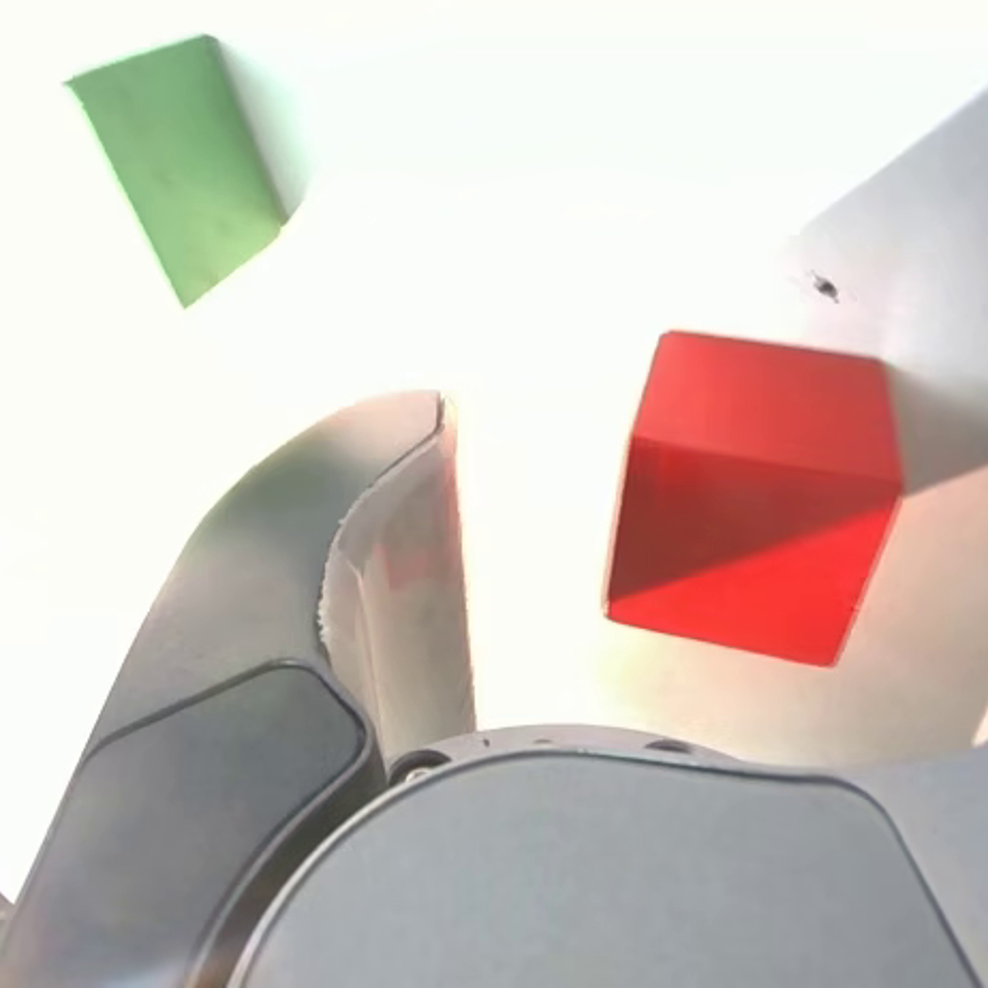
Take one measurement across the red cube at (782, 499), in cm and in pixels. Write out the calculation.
Real span: about 3.6 cm
Endpoints: (626, 468), (890, 521)
Apparent span = sqrt((890 - 626)^2 + (521 - 468)^2) = 269 px
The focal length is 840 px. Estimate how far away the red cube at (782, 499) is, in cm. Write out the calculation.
Distance = focal length * real span / apparent span = 840 * 3.6 / 269 = 11.2 cm
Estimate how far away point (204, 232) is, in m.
0.147
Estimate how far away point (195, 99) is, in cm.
14.7
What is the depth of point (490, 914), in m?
0.052
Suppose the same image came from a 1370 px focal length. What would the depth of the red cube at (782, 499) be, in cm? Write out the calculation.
Distance = focal length * real span / apparent span = 1370 * 3.6 / 269 = 18.3 cm
